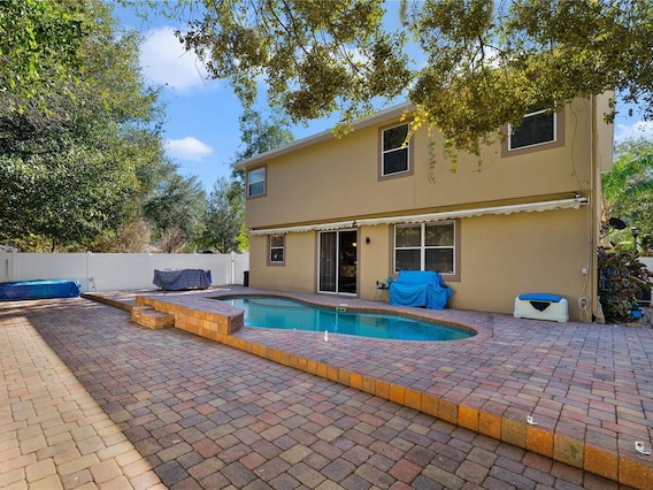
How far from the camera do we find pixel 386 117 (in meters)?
12.3

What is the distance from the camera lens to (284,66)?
20.5ft

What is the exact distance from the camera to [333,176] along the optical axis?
47.5ft

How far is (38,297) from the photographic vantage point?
13406 mm

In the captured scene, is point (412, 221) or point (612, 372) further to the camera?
point (412, 221)

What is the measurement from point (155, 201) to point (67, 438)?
2153cm

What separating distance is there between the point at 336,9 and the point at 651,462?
255 inches

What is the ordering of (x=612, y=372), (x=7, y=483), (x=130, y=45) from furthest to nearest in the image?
1. (x=130, y=45)
2. (x=612, y=372)
3. (x=7, y=483)

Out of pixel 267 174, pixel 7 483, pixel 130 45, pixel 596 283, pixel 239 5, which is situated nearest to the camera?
pixel 7 483

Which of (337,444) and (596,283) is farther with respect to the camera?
(596,283)

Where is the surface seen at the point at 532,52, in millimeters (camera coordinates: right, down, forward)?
(3147, -2932, 5242)

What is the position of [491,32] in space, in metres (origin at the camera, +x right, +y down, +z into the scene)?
(2.59, -3.33, 5.42)

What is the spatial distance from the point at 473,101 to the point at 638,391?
15.3 feet

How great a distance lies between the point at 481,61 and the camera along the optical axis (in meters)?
5.64

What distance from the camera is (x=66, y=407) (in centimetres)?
404

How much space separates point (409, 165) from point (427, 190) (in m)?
1.16

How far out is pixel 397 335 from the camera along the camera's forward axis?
8.58 meters

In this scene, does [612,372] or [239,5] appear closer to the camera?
[612,372]

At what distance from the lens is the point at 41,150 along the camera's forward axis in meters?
10.6

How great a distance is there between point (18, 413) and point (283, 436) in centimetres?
302

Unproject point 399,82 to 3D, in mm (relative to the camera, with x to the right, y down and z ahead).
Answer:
(1284, -2848, 6068)

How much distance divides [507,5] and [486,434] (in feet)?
19.5

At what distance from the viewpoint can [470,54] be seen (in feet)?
18.4
